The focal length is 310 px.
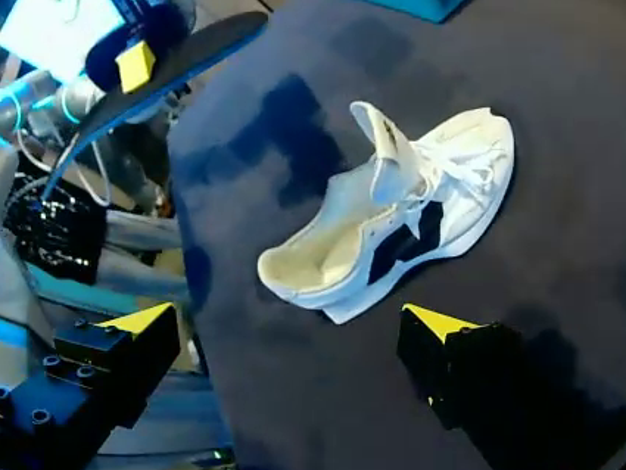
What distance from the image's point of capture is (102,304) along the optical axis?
6.661 ft

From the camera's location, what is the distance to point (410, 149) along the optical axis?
0.750ft

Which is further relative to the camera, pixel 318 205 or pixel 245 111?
pixel 245 111

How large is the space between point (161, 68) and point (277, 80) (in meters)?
0.479

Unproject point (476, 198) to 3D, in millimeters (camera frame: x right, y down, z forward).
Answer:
(148, -29, 252)

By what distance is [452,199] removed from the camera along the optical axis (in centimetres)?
25.6

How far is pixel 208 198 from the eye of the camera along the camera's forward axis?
0.613 meters

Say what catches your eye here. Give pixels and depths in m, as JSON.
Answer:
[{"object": "shoe", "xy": [388, 227], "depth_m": 0.245}]

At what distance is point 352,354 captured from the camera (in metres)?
0.332

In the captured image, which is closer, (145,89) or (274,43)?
(145,89)

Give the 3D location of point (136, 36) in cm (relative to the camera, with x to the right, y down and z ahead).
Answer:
(-15.5, -17.3, 19.9)

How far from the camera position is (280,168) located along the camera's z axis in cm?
50.1

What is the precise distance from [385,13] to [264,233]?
45.8 centimetres

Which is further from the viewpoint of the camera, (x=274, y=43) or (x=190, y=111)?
(x=190, y=111)

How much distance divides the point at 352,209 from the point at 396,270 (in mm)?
75

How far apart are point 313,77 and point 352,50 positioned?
0.092 metres

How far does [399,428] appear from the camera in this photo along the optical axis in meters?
0.270

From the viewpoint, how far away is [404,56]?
16.12 inches
